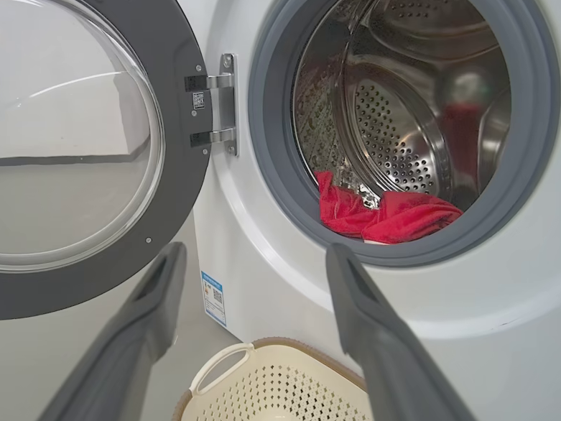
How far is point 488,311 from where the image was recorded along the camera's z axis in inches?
13.76

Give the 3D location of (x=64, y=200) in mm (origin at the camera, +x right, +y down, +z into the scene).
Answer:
(-258, -12, 396)

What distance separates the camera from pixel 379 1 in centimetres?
66.9

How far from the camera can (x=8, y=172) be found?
350 millimetres

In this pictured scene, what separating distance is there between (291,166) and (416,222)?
18.9cm

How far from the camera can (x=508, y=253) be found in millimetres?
328

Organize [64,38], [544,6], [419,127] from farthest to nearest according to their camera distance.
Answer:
[419,127]
[64,38]
[544,6]

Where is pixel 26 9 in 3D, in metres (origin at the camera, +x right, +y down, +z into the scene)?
(-0.242, -0.193, 0.314)

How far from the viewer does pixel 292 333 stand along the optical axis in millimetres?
544

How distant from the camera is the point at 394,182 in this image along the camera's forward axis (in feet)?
2.562

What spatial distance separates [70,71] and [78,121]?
0.169 feet

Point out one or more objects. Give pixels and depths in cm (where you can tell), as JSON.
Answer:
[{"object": "machine", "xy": [539, 283], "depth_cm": 31.5}, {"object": "basket", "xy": [273, 396], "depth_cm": 55.2}, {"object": "grey rubber ring", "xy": [273, 153]}, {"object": "clothes", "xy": [381, 214], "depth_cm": 46.2}, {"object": "perforated steel drum", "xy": [411, 103], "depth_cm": 69.8}, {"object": "metal hinge", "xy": [228, 106], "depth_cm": 49.1}]

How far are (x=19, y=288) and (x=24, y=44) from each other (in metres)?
0.273

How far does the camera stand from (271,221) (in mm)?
520

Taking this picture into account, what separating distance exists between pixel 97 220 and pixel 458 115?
1.988 ft

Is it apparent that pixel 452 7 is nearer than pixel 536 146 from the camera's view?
No

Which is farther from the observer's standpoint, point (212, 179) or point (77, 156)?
point (212, 179)

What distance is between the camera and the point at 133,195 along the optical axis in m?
0.444
